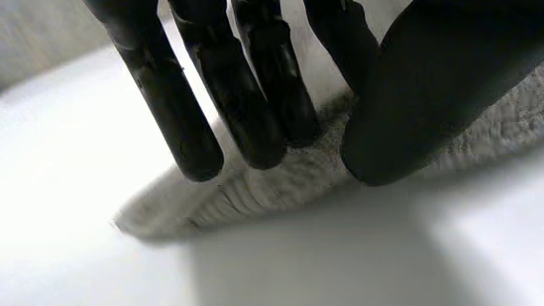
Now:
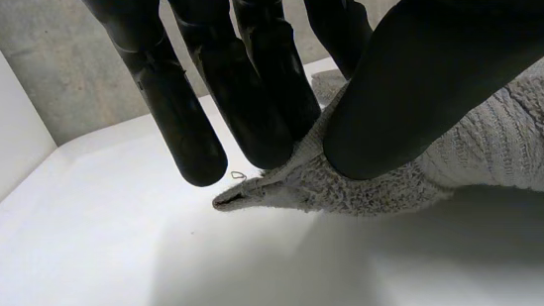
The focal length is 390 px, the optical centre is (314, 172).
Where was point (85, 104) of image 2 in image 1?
[16, 49]
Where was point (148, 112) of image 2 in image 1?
[84, 53]
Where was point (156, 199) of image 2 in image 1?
[53, 151]
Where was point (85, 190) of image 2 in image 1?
[1, 144]
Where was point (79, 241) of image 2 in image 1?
out of view
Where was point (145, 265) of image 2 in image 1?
[21, 218]
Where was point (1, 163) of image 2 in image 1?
out of view
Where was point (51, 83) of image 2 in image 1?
out of view
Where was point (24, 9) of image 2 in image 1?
out of view
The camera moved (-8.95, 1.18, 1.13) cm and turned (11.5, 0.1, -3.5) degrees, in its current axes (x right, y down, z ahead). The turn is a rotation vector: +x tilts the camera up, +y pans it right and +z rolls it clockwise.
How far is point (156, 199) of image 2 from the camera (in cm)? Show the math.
In image 1: (53, 151)
Lens distortion: small
With the camera's turn undone = (53, 151) rotated by (-11.5, -0.1, 3.5) degrees = (50, 214)
Shift in x = 50 - 156 = -106 px
Pixels from centre = 50 - 314 = -264 px
Depth = (focal length * move right - pixels from centre * move ahead) / shift = (390 * (-8.95) - (-264) * 1.13) / (-106) = (-3490.5 - (-298.32)) / (-106) = -3192.18 / (-106) = 30.1 cm
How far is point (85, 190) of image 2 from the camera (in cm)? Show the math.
In image 1: (1, 144)
Lens distortion: small
With the camera's turn undone = (1, 144) rotated by (-11.5, -0.1, 3.5) degrees = (0, 203)
Shift in x = 0 - 85 = -85 px
Pixels from centre = 0 - 314 = -314 px
Depth = (focal length * move right - pixels from centre * move ahead) / shift = (390 * (-8.95) - (-314) * 1.13) / (-85) = (-3490.5 - (-354.82)) / (-85) = -3135.68 / (-85) = 36.9 cm
